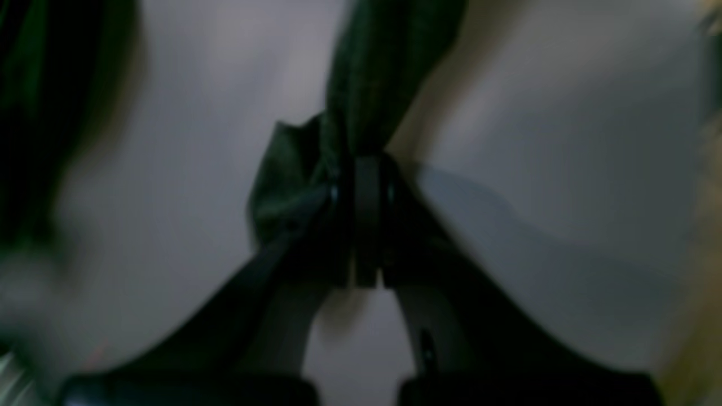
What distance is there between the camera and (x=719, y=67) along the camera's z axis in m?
0.08
